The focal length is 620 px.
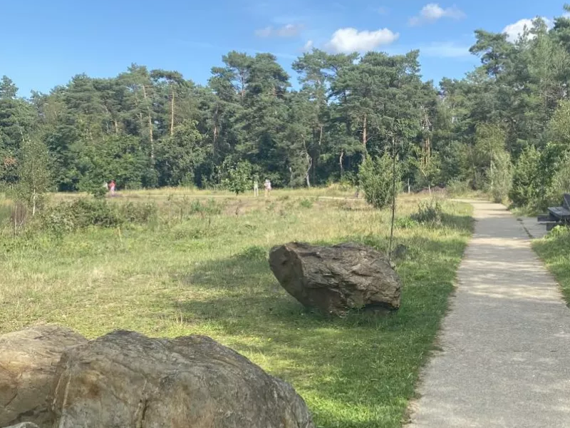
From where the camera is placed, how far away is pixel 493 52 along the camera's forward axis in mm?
68918

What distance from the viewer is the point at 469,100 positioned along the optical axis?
211ft

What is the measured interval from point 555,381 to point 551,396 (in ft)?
1.42

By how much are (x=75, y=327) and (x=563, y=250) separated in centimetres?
1052

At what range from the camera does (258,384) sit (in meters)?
3.61

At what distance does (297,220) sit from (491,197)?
25401 millimetres

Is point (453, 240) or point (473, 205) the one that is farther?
point (473, 205)

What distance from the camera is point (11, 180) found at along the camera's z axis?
53.9 metres

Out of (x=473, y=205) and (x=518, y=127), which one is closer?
(x=473, y=205)

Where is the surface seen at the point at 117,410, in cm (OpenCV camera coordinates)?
(-84, 100, 334)

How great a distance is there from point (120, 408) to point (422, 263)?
33.4 feet

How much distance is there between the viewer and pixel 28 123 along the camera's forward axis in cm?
8598

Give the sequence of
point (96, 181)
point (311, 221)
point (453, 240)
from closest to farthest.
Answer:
1. point (453, 240)
2. point (311, 221)
3. point (96, 181)

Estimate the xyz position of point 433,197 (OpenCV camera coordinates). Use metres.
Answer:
(9.43, -1.03, 38.13)

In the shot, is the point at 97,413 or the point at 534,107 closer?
the point at 97,413

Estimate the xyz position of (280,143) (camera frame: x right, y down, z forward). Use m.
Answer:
(-0.30, -8.21, 73.28)

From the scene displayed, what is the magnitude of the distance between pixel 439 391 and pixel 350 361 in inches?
51.9

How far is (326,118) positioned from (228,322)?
66.2 meters

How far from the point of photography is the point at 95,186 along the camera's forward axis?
102 ft

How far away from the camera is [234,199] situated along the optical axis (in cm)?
4318

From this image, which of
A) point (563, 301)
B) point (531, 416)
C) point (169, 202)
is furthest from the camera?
point (169, 202)

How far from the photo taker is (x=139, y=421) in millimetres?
3291

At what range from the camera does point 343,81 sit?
238ft
